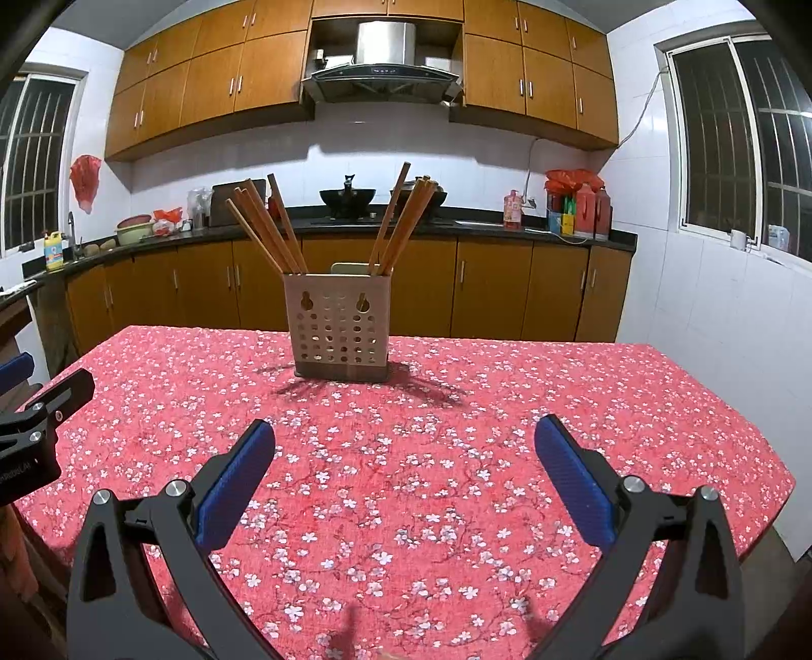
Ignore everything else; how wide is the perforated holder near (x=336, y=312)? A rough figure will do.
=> about 5 in
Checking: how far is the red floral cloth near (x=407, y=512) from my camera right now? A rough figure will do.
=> about 9 in
